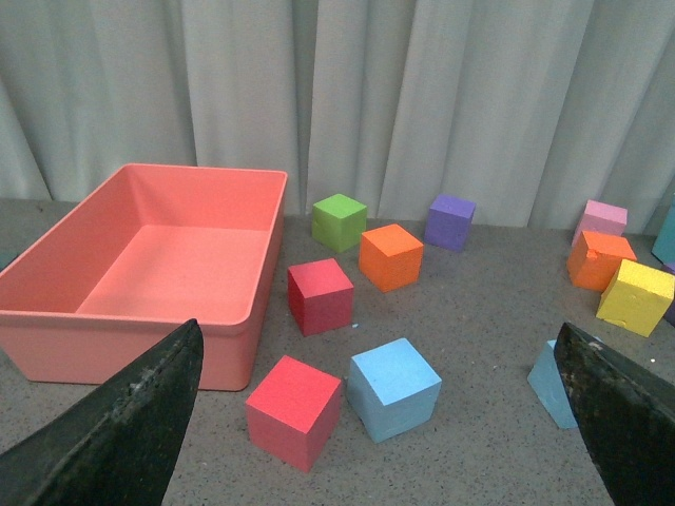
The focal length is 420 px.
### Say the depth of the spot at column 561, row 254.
0.667 meters.

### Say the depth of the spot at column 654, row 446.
0.072 meters.

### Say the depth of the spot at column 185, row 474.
0.345 meters.

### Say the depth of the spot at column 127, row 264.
0.578 meters.

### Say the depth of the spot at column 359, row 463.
0.362 meters.

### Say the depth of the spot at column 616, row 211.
0.664 meters.

